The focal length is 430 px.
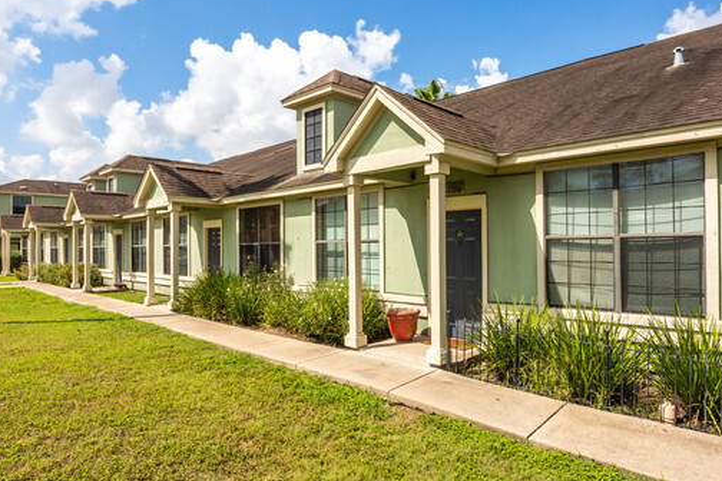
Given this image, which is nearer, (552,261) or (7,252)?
(552,261)

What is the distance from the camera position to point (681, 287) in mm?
5410

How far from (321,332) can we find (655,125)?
21.0 ft

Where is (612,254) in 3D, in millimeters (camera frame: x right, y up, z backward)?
(3634, -195, -5966)

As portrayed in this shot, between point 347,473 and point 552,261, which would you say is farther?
point 552,261

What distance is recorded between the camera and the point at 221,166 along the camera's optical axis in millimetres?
20021

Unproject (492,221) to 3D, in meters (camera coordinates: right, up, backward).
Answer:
(2.28, 0.34, -7.33)

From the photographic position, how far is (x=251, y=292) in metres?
10.8

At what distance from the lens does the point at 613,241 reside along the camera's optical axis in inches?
234

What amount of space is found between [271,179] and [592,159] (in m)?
8.92

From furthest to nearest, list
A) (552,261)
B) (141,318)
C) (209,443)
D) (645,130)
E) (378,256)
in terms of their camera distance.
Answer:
(141,318) > (378,256) > (552,261) > (645,130) > (209,443)

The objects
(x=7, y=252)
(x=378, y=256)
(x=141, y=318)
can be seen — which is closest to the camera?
(x=378, y=256)

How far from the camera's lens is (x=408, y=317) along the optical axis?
314 inches

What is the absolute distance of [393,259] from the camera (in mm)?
9057

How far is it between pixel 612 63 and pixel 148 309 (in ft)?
45.3

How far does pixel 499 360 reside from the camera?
5.79m

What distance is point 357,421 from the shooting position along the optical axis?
15.3 feet

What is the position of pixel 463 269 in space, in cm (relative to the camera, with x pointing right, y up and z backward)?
(196, -56, -808)

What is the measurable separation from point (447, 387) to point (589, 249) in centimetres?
297

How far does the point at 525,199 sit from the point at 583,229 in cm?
103

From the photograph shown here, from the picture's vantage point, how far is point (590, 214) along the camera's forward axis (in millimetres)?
6177

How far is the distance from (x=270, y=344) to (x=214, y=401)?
2.91m
